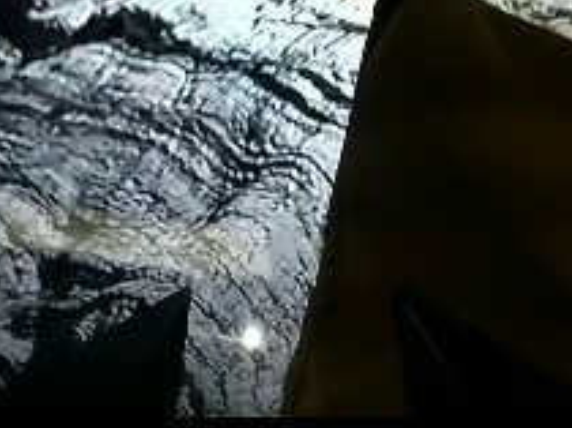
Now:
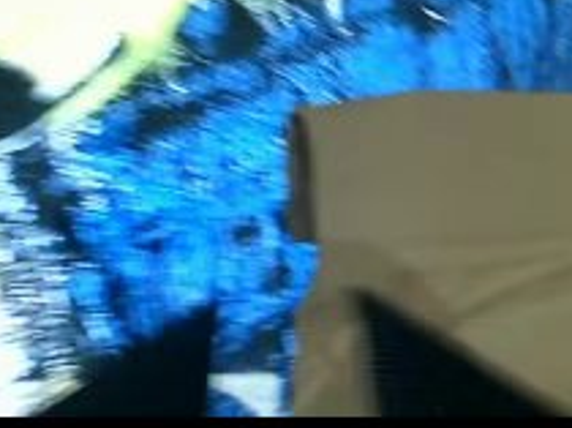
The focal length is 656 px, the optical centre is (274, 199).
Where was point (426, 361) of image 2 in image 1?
on the gripper
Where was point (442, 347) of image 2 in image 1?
on the gripper
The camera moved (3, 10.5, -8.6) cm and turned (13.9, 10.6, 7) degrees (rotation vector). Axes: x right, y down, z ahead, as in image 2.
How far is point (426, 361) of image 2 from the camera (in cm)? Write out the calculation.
Same point in image 1: it moves with the camera, so can't triangulate
Depth ≈ 11.9 cm
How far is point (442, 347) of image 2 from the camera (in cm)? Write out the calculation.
Same point in image 1: it moves with the camera, so can't triangulate
Depth ≈ 12.5 cm
